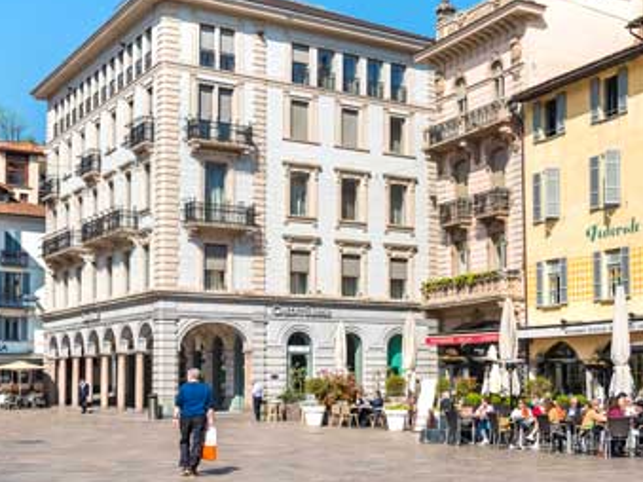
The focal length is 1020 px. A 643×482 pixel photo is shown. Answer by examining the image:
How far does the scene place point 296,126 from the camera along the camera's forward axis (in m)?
48.2

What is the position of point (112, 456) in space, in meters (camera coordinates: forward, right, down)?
(20.05, -3.94, 4.13)

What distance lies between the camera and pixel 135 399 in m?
47.9

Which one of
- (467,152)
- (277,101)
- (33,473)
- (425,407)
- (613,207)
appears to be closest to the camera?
(33,473)

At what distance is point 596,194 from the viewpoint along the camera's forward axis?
108 feet

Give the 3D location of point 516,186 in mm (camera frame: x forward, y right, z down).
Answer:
(37147, 7190, -2018)

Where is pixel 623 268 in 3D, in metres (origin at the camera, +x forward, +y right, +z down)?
(31.43, 9.56, 0.84)

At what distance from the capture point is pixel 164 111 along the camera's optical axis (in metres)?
45.7

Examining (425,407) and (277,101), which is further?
(277,101)

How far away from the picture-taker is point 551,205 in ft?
114

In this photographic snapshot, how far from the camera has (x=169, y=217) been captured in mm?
45172

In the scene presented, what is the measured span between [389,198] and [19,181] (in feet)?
105

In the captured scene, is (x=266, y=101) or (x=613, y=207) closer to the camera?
(x=613, y=207)

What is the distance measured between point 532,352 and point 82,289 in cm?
2793

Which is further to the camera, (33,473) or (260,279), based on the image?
(260,279)

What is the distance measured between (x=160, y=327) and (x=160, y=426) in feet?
39.1

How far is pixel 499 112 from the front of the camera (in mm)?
37951

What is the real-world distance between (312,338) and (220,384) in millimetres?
4798

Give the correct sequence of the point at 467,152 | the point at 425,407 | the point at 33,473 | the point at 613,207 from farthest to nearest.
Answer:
the point at 467,152
the point at 613,207
the point at 425,407
the point at 33,473

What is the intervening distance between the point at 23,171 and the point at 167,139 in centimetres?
2989

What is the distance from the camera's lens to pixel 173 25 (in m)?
46.1

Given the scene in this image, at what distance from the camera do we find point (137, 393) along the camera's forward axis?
47.1 m

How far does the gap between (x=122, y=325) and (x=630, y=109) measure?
26937 mm
